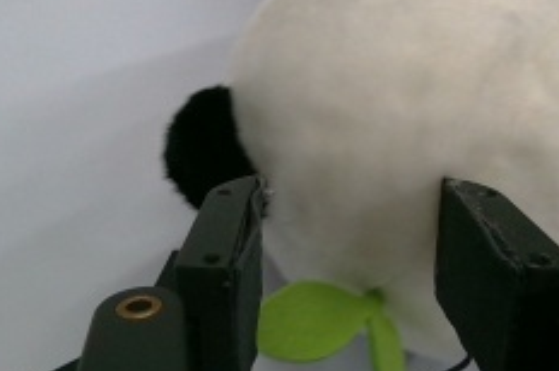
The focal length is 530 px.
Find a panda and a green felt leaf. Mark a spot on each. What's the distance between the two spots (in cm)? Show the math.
Panda: pixel (461, 54), depth: about 12.2 cm
Green felt leaf: pixel (314, 316), depth: about 13.3 cm
Difference across the image: about 7.2 cm
Depth difference = 13.3 - 12.2 = 1.1 cm
Distance = sqrt(difference across the image^2 + depth difference^2) = sqrt(7.2^2 + 1.1^2) = 7.3 cm
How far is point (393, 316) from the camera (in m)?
0.141
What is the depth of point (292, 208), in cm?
14.1
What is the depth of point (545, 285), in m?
0.072
